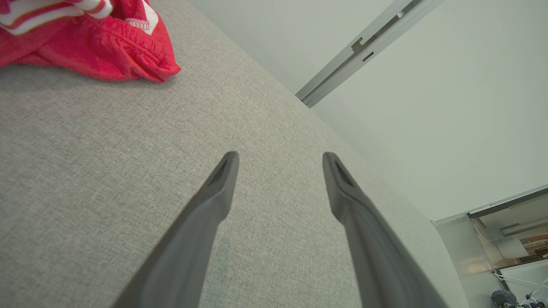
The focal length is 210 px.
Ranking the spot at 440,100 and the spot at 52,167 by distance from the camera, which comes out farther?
spot at 440,100
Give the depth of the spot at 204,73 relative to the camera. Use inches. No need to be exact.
10
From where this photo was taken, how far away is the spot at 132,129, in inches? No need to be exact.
6
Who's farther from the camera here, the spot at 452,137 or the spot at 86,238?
spot at 452,137
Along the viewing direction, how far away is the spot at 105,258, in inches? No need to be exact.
5
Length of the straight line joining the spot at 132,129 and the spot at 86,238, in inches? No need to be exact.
3
